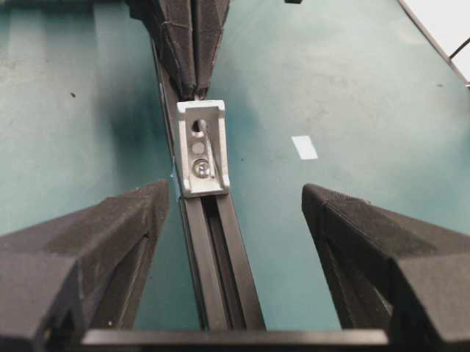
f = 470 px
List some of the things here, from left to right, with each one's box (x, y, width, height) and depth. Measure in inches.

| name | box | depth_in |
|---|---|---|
| black metal rail | [153, 44, 112, 286] | 6.5 |
| silver metal bracket | [176, 100, 54, 98] | 7.6 |
| white paper square | [292, 136, 26, 24] | 10.5 |

